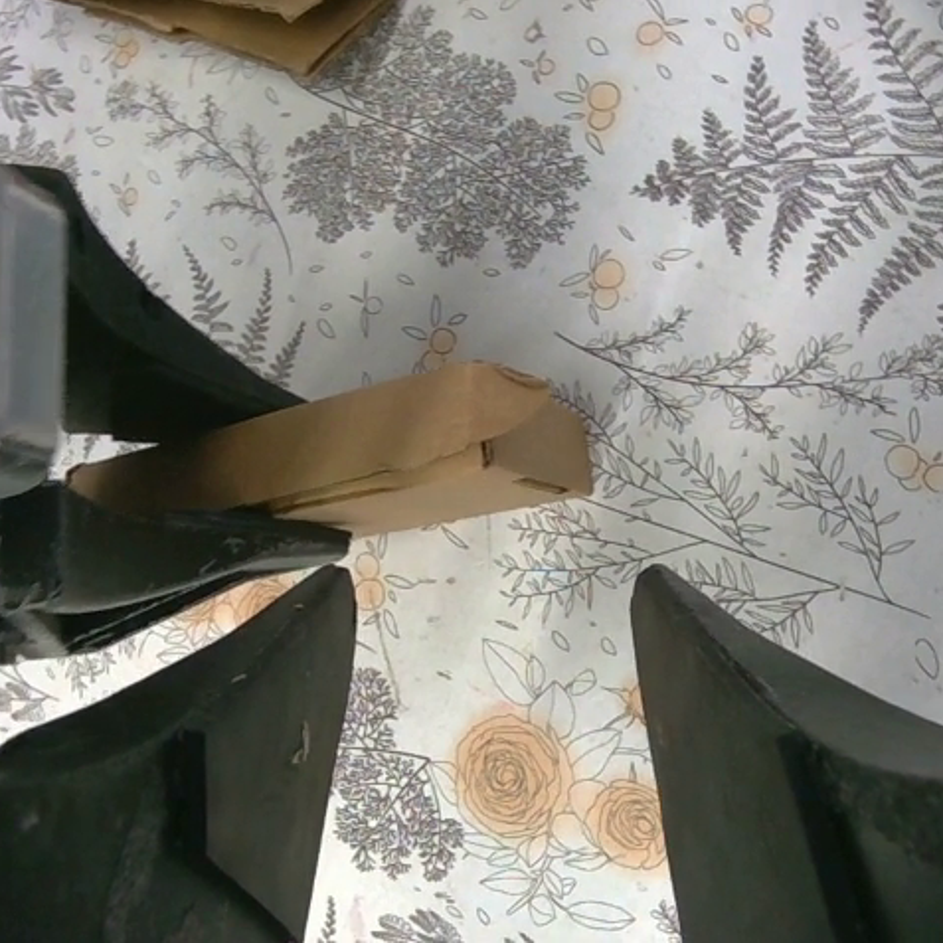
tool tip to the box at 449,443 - 0.051 metres
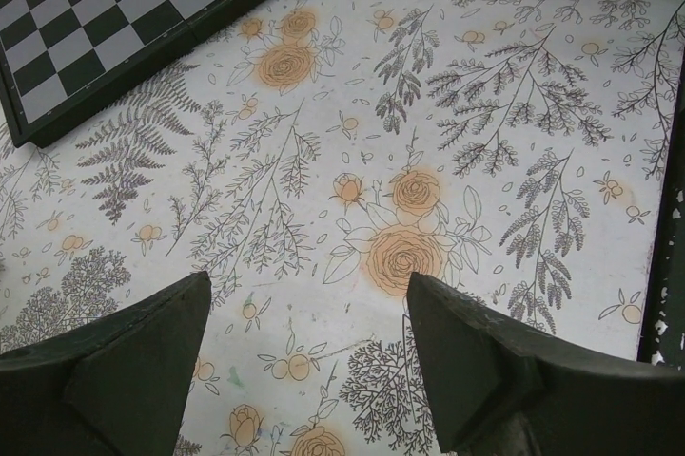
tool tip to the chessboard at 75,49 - 0.314 metres
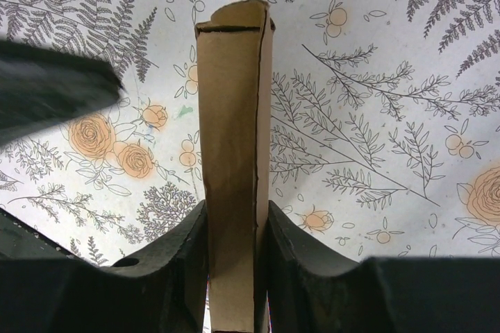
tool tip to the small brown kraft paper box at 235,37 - 0.079 metres
